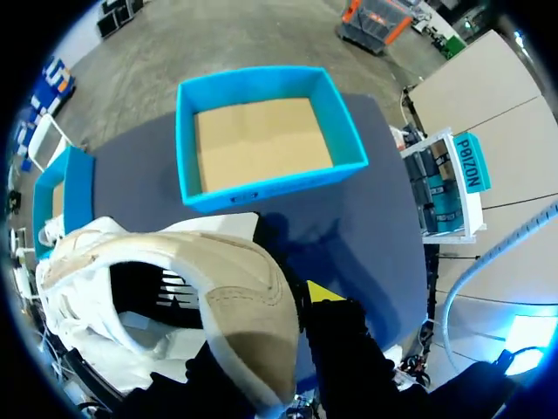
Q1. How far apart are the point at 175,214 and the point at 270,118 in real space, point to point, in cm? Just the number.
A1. 36.1

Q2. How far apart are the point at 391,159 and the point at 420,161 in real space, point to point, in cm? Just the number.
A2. 94.4

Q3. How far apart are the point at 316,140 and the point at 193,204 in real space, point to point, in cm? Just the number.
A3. 37.0

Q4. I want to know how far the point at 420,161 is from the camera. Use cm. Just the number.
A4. 116.6

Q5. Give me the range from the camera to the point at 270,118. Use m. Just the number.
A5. 0.465

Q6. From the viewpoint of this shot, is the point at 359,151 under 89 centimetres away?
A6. yes

